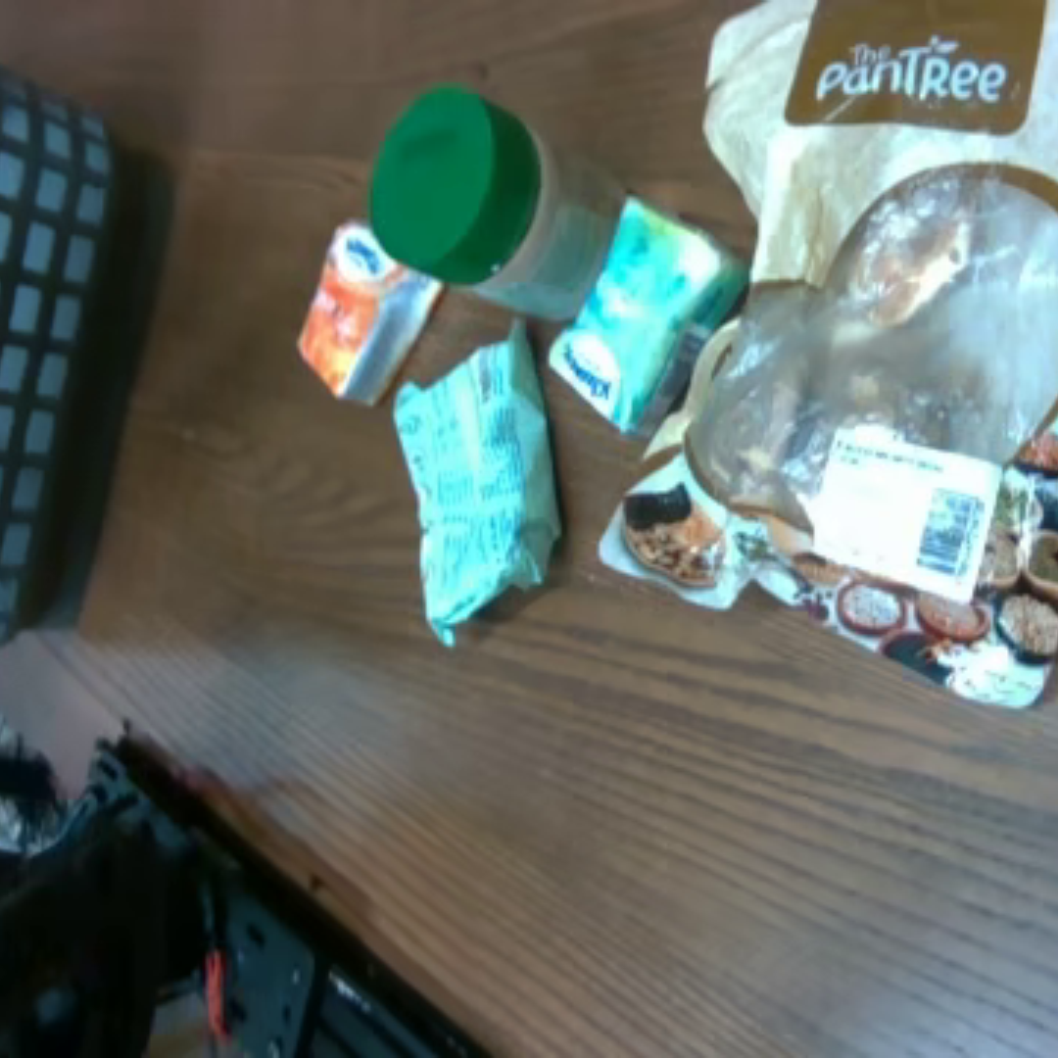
approx. length of the jar:
9 cm
estimated width of the jar:
6 cm
